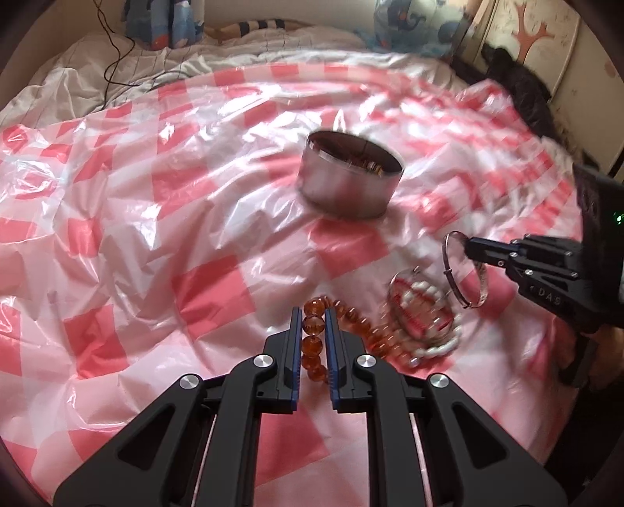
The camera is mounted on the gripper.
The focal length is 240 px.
From the camera's viewpoint, the farther of the spot at pixel (219, 89) and the spot at pixel (437, 238) is the spot at pixel (219, 89).
The spot at pixel (136, 233) sits 0.14 m from the camera.
The z-distance from the camera to the spot at pixel (245, 327) is 0.15 m.
Comparing how far the spot at pixel (123, 140) and the spot at pixel (181, 312) are from the camera, the farther is the spot at pixel (123, 140).
The photo places the spot at pixel (215, 369) at a depth of 0.13 m.
Going straight from the spot at pixel (181, 312) to the spot at pixel (123, 140) covers 0.25 m.
The spot at pixel (437, 238) and the spot at pixel (136, 233) sit about 0.26 m from each other.
